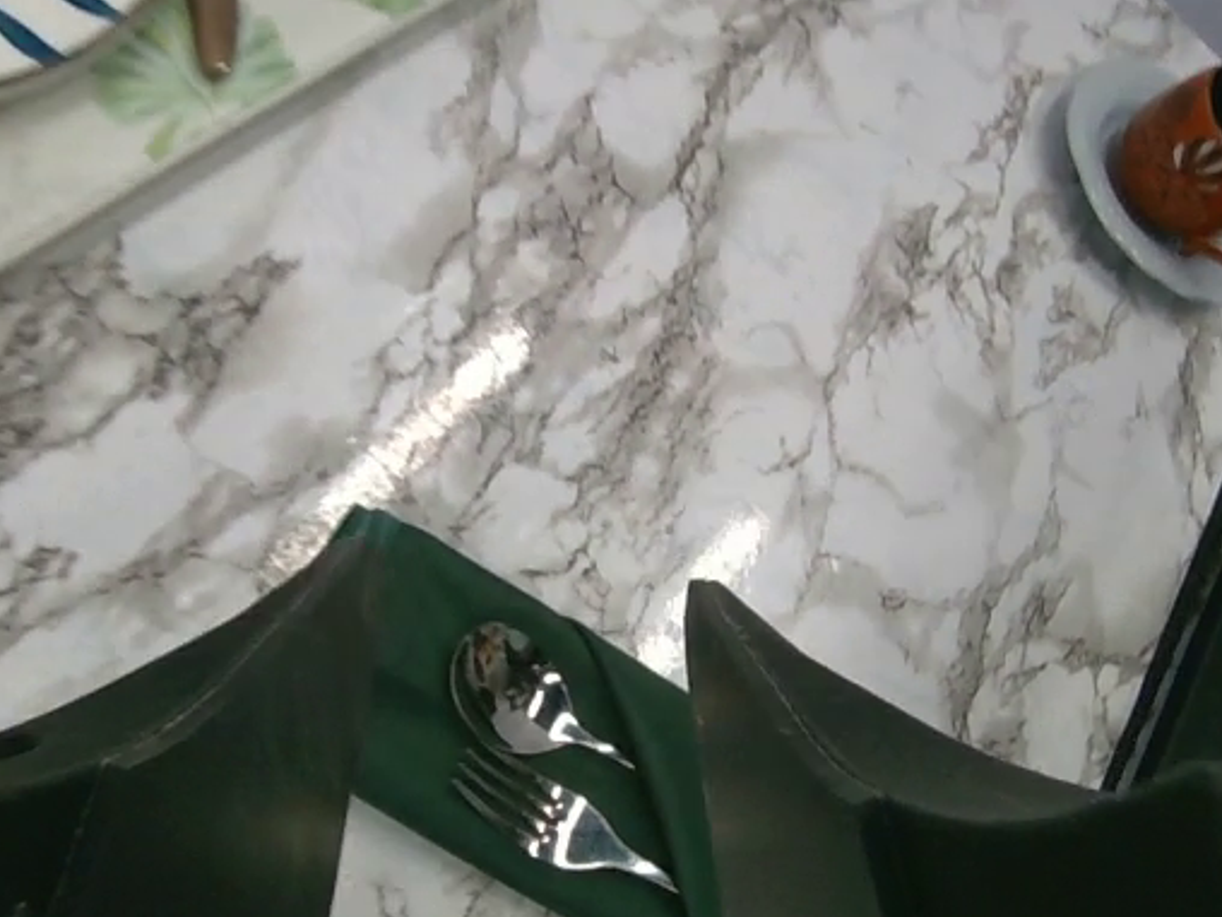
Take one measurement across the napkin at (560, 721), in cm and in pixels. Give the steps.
Actual size ≈ 7.8 cm
Edges: (476, 865), (607, 643)
Size in the image = √((607 - 476)² + (865 - 643)²) = 258 px
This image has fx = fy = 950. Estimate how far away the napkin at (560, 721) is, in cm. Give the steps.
Depth = focal length × actual size / size in the image = 950 × 7.8 / 258 = 28.7 cm
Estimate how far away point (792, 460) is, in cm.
38.0
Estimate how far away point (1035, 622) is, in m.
0.404
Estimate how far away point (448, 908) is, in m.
0.285
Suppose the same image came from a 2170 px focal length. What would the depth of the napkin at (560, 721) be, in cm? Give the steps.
Depth = focal length × actual size / size in the image = 2170 × 7.8 / 258 = 65.6 cm
